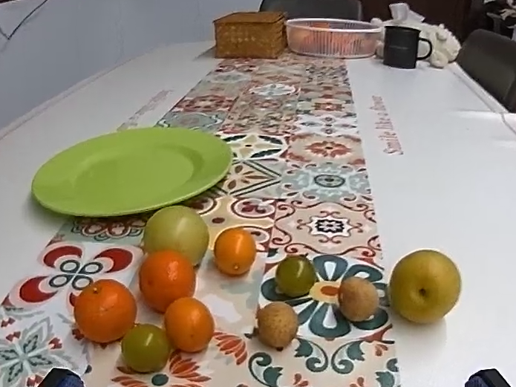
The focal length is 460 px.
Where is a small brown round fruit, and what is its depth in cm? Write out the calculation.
Location: (277, 322)
Edges: (277, 301), (277, 349)
Apparent size = 349 - 301 = 48 px
Physical size ≈ 2.9 cm
Distance from the camera = focal length × physical size / apparent size = 460 × 2.9 / 48 = 27.8 cm
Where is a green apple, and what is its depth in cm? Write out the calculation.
Location: (425, 282)
Edges: (416, 321), (434, 250)
Apparent size = √((434 - 416)² + (321 - 250)²) = 73 px
Physical size ≈ 4.7 cm
Distance from the camera = focal length × physical size / apparent size = 460 × 4.7 / 73 = 29.6 cm
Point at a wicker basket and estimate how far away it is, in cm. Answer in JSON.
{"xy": [240, 34], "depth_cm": 101.6}
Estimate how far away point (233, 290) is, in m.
0.32
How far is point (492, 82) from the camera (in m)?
0.87
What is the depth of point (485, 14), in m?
2.01
